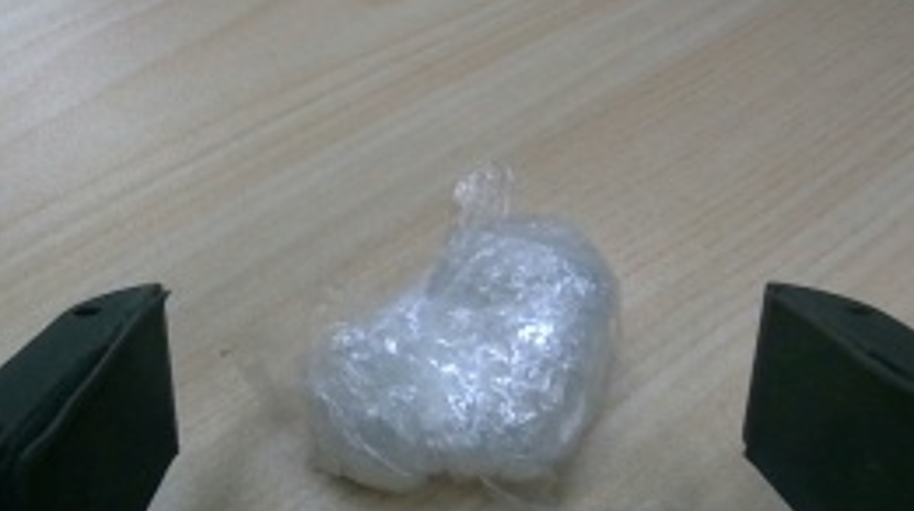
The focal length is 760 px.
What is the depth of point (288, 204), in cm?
13.9
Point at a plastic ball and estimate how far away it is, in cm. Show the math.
Position in the image: (467, 358)
Endpoints: (367, 486), (583, 242)
Span in pixels = √((583 - 367)² + (486 - 242)²) = 326 px
Real span ≈ 4.5 cm
Depth = focal length · real span / span in pixels = 760 · 4.5 / 326 = 10.5 cm
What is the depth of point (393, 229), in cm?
13.6
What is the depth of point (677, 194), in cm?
13.8
